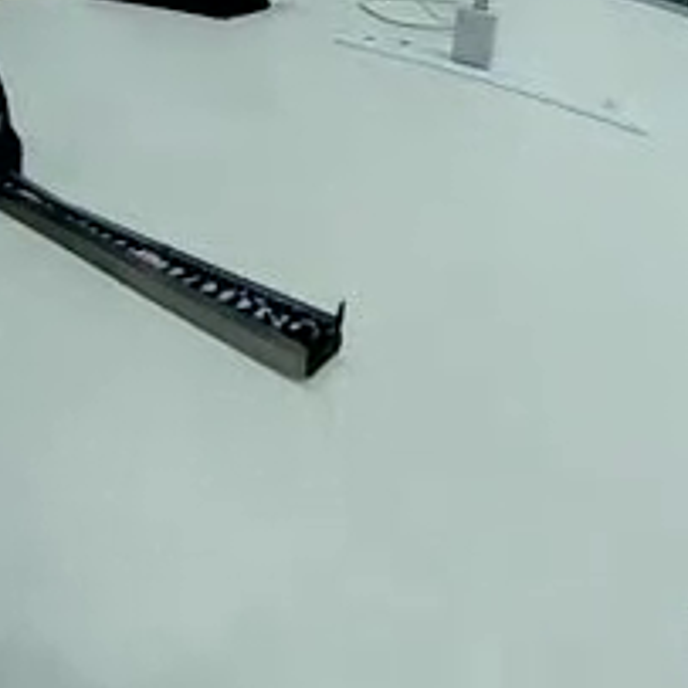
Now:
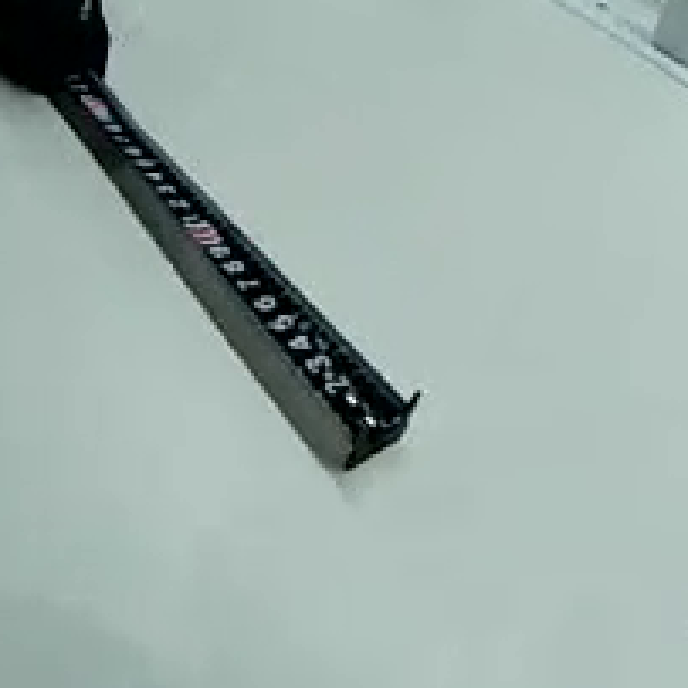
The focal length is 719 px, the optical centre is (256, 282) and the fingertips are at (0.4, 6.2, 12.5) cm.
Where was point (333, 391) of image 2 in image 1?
[281, 327]
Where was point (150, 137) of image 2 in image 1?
[78, 207]
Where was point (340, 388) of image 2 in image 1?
[284, 323]
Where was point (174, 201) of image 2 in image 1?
[113, 243]
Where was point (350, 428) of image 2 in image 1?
[305, 347]
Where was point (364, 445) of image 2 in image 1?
[315, 355]
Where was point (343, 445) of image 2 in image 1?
[301, 361]
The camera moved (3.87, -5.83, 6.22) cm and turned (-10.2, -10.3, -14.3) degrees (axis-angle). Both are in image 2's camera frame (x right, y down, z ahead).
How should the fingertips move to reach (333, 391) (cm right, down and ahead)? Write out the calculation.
Same point in image 1: (281, 327)
Lens distortion: small
With the camera's turn undone = (281, 327) rotated by (10.2, 10.3, 14.3) degrees = (416, 221)
Shift in y = 221 - 391 = -170 px
Pixels from centre = 221 - 282 = -61 px
Depth = (focal length · move down - pixels from centre · move ahead) / shift = (719 · (-5.83) - (-61) · 6.22) / (-170) = (-4191.77 - (-379.42)) / (-170) = -3812.35 / (-170) = 22.4 cm
Right of the camera = (x - centre x) · depth / focal length = (333 - 256) · 22.4 / 719 = 2.4 cm
Down from the camera = (y - centre y) · depth / focal length = (391 - 282) · 22.4 / 719 = 3.4 cm
Offset = (right, down, depth) - fingertips = (2.4, 3.4, 22.4) - (0.4, 6.2, 12.5) = (2.0, -2.8, 9.9) cm
Between the fingers? no
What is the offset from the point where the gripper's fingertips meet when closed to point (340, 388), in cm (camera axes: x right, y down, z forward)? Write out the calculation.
Same point in image 1: (284, 323)
Lens distortion: small
With the camera's turn undone = (284, 323) rotated by (10.2, 10.3, 14.3) degrees = (420, 217)
Shift in y = 217 - 388 = -171 px
Pixels from centre = 217 - 282 = -65 px
Depth = (focal length · move down - pixels from centre · move ahead) / shift = (719 · (-5.83) - (-65) · 6.22) / (-171) = (-4191.77 - (-404.3)) / (-171) = -3787.47 / (-171) = 22.1 cm
Right of the camera = (x - centre x) · depth / focal length = (340 - 256) · 22.1 / 719 = 2.6 cm
Down from the camera = (y - centre y) · depth / focal length = (388 - 282) · 22.1 / 719 = 3.3 cm
Offset = (right, down, depth) - fingertips = (2.6, 3.3, 22.1) - (0.4, 6.2, 12.5) = (2.2, -2.9, 9.6) cm
Between the fingers? no
